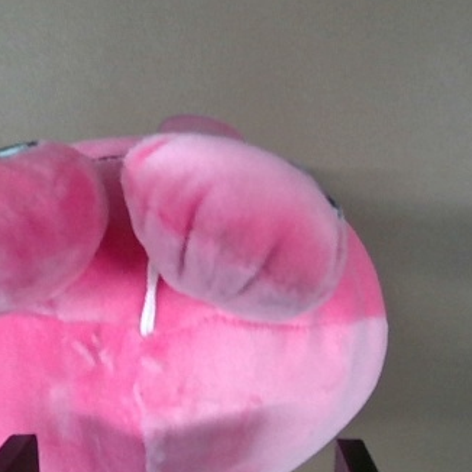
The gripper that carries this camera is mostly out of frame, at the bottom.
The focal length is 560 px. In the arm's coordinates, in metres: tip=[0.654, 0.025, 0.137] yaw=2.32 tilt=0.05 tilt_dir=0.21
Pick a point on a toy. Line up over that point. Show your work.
Toy: pixel (157, 304)
Where the gripper would land: (192, 456)
Error right in the image ≈ -0.008 m
Error up in the image ≈ 0.049 m
Image right, in the arm's axes = (cos(yaw), sin(yaw)) = (cos(2.32), sin(2.32)) = (-0.681, 0.732)
Image up, in the arm's axes = (-sin(yaw), cos(yaw)) = (-0.732, -0.681)
Move = error right · image right + error up · image up = -0.008 · (-0.681, 0.732) + 0.049 · (-0.732, -0.681) = (-0.030, -0.039) m
Target = tip + move = (0.654, 0.025) + (-0.030, -0.039) = (0.624, -0.014) m
Length of the move = √((-0.030)² + (-0.039)²) = 0.049 m
Already lined up (within 0.02 m)? 0.049 ≥ 0.02, so no
